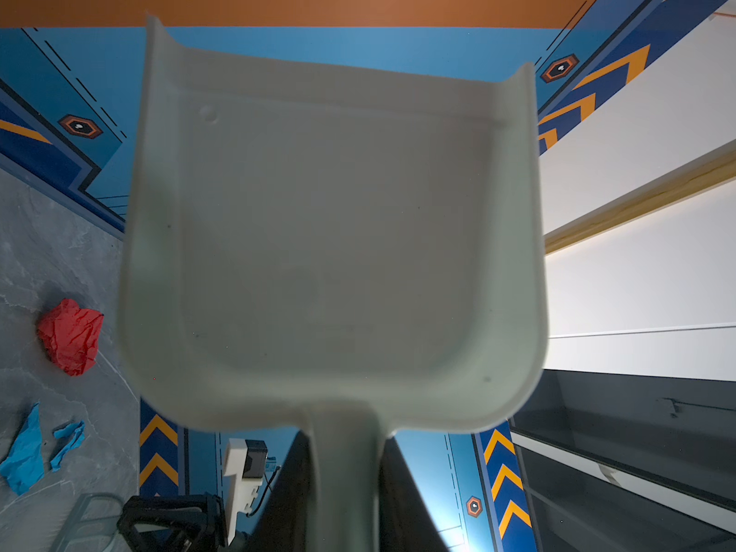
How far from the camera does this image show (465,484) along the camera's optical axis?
0.85 m

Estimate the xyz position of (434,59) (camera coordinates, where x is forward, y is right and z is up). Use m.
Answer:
(0.410, 0.086, 0.266)

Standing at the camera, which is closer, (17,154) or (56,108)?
(56,108)

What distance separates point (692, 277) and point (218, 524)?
3.998 ft

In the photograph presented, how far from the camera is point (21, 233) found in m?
0.40

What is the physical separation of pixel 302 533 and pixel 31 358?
0.57 metres

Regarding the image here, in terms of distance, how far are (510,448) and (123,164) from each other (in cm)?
109.5

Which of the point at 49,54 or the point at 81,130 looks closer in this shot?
the point at 49,54

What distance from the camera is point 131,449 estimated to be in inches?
24.62

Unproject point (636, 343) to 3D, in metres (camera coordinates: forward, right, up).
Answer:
(1.014, 0.812, -0.190)

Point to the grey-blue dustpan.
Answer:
(333, 239)

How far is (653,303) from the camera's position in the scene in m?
0.98

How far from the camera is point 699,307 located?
90.2 centimetres

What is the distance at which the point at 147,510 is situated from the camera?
309 mm

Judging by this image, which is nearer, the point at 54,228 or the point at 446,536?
the point at 54,228

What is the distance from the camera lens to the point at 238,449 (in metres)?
0.35

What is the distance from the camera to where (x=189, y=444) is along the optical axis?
747mm

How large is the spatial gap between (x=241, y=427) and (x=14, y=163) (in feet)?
2.04
